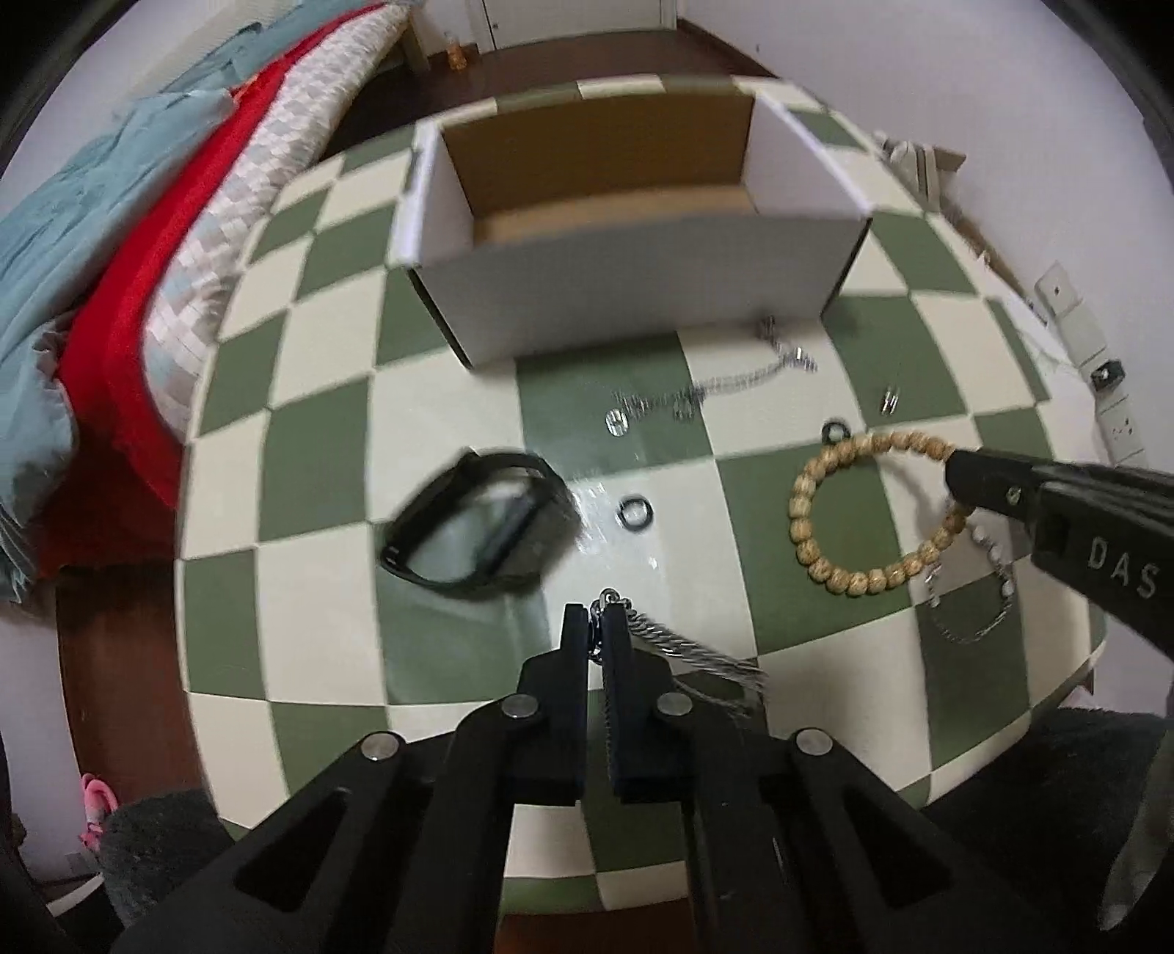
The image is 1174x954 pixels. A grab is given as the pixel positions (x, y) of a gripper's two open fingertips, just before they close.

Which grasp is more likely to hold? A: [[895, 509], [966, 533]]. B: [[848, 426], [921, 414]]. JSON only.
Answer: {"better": "A", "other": "slips"}

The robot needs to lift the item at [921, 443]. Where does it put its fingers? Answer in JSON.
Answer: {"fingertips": [[781, 459], [947, 510]]}

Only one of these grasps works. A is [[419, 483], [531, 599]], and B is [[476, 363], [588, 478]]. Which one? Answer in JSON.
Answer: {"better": "A", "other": "slips"}

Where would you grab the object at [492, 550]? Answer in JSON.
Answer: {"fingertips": [[422, 471], [542, 600]]}

